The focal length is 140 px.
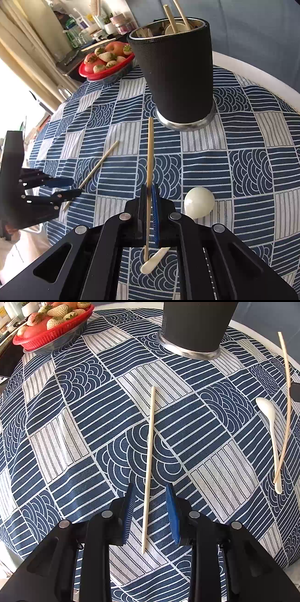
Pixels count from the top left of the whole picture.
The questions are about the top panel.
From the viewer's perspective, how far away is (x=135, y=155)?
244mm

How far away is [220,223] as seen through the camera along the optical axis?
6.18 inches

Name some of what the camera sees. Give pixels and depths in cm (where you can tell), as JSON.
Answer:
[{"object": "black utensil cup", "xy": [175, 74], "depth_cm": 14.7}, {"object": "white spoon", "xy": [200, 202], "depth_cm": 17.0}, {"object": "round white table", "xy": [285, 92]}]

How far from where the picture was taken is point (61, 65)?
0.604 meters

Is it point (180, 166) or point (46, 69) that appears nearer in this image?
point (180, 166)

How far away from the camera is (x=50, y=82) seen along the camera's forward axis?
753 mm

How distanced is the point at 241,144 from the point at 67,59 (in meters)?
0.942

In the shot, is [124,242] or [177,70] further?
[177,70]

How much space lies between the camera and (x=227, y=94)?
24.2 cm

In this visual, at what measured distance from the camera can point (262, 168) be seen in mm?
167

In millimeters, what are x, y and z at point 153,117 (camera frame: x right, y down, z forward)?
(8, -63, 271)

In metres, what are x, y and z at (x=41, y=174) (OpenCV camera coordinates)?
(-0.202, 0.045, 0.205)

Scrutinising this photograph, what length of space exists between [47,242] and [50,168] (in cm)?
19.7

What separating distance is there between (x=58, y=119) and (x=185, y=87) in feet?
1.383

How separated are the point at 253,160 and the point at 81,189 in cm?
31.0

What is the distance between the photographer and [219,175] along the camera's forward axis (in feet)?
0.614

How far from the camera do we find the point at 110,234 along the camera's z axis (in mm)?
60

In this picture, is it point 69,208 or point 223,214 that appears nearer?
point 223,214
